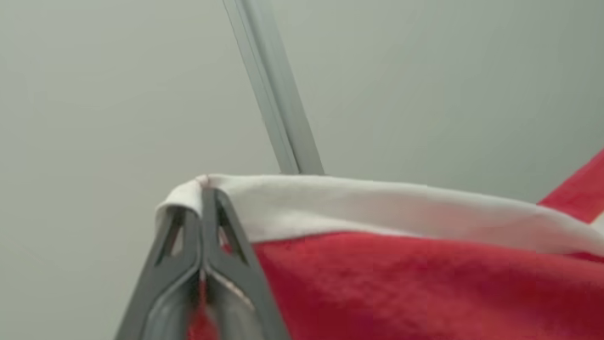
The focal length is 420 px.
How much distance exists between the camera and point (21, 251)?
1.478ft

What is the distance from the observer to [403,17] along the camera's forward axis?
735 millimetres

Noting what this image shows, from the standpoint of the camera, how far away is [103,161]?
0.503 metres

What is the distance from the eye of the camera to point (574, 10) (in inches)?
31.32

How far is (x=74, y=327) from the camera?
18.93 inches

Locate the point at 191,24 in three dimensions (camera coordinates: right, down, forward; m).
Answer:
(-0.155, -0.207, 0.570)

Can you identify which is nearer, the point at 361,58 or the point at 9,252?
the point at 9,252

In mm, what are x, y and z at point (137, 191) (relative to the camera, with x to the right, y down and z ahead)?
(-219, 30, 525)

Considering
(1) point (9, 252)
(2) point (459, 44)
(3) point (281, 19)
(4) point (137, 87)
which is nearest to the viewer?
(1) point (9, 252)

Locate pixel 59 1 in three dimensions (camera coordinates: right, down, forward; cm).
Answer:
(-30.6, -21.8, 47.5)

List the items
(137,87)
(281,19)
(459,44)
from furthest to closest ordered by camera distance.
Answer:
(459,44) > (281,19) > (137,87)

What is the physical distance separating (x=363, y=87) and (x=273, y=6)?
0.197 m

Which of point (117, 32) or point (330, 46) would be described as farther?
point (330, 46)

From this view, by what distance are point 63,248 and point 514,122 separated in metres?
0.775

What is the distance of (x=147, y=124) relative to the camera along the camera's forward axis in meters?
0.534

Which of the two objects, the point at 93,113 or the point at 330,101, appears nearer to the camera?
the point at 93,113

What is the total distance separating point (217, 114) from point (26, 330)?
1.251ft

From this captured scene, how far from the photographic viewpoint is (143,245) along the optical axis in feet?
1.733

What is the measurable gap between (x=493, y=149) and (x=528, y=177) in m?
0.096

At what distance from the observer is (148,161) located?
21.01 inches

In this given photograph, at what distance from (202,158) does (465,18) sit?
0.487m

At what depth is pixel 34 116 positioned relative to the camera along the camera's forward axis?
0.460 meters

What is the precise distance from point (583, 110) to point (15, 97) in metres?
0.907
